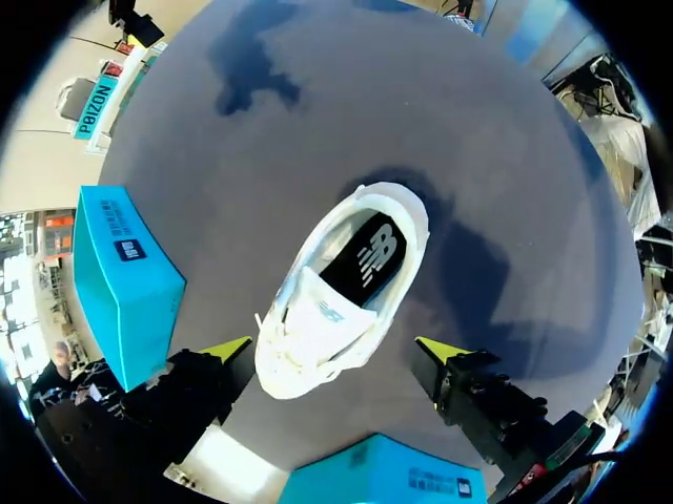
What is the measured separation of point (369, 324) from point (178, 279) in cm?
32.6

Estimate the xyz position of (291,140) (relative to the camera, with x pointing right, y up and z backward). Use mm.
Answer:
(-54, 149, -251)

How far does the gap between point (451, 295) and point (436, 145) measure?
0.178m

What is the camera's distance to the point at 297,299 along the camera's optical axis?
161 millimetres

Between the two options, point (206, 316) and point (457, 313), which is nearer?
point (457, 313)

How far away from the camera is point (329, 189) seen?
0.818 feet

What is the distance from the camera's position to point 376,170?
0.235 metres

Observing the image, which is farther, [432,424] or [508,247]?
[432,424]

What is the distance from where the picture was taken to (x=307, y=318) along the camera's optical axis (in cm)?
15.7

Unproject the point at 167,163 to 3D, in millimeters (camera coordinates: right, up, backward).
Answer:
(-314, 177, -303)

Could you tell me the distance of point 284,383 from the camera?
18.2 cm

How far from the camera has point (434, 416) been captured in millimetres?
256

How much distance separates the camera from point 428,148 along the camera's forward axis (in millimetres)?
219

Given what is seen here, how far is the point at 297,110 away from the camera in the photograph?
0.244m

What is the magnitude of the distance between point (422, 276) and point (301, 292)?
0.147 metres

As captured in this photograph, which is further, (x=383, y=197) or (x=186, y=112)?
(x=186, y=112)

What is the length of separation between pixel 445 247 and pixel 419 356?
174 mm

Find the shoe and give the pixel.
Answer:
(343,289)
